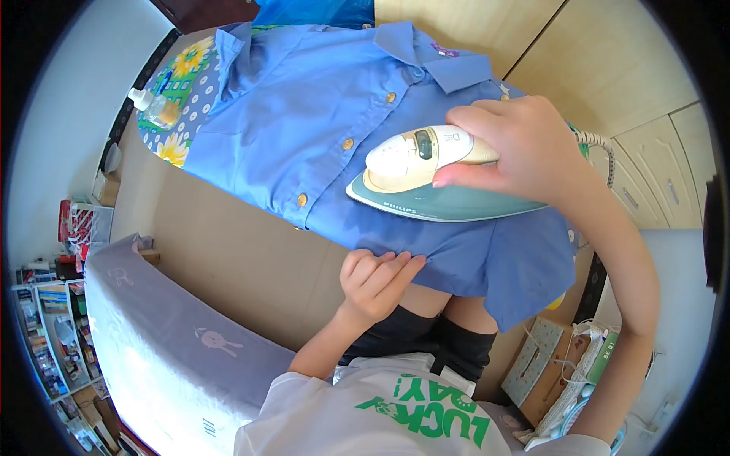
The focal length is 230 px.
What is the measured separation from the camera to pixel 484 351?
1.278ft

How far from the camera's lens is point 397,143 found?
0.16m

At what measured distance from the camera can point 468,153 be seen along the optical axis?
5.79 inches

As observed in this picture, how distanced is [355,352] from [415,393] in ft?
0.59

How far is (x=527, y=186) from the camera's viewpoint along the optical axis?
0.13m

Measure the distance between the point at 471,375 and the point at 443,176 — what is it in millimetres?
425

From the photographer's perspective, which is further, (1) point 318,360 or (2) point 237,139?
(1) point 318,360

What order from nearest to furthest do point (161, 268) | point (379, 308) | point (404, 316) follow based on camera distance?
point (379, 308) → point (404, 316) → point (161, 268)

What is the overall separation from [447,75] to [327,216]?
236 millimetres

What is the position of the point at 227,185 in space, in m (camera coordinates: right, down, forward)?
(-0.181, -0.063, 0.264)

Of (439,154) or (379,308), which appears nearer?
(439,154)

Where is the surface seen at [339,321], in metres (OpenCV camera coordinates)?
(-0.034, 0.121, 0.303)

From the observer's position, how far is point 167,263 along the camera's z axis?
82.4 cm

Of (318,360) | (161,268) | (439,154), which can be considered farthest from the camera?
(161,268)

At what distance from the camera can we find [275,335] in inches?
32.06

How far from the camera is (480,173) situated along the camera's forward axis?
0.14 m

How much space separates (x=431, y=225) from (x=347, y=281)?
0.11 meters

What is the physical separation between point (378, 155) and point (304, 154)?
0.408ft

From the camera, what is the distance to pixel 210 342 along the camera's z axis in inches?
19.65

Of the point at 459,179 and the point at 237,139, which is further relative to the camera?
the point at 237,139

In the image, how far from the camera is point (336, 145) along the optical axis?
0.26 meters

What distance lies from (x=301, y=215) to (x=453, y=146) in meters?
0.18

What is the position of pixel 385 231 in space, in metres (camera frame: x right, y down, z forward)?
(0.023, -0.002, 0.258)
